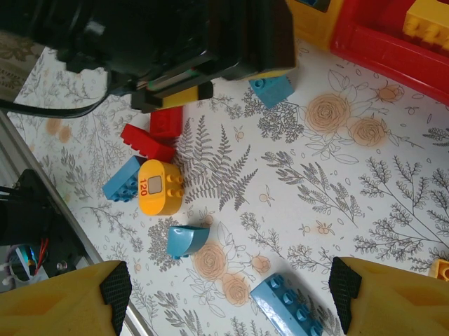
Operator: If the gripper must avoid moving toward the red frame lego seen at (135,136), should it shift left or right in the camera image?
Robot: Right
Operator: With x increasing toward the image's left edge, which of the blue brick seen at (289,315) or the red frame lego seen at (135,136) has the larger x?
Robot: The red frame lego
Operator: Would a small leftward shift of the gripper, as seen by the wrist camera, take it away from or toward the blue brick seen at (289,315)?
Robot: Away from
